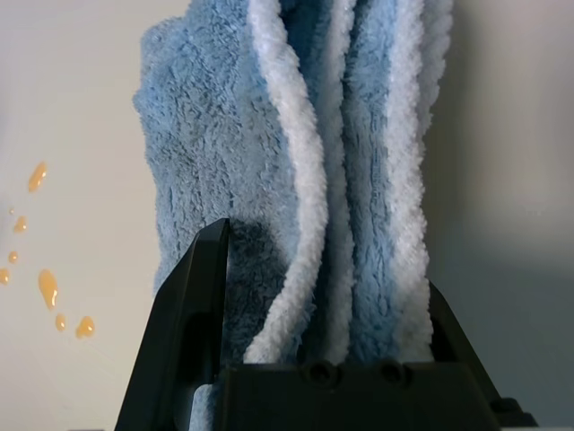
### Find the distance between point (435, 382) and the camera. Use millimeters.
It's 63 millimeters away.

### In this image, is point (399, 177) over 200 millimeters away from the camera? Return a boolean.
False

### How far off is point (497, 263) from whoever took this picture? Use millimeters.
I'd say 122 millimeters.

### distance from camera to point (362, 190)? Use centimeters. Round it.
The depth is 10 centimeters.

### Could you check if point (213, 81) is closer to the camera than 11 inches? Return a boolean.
True

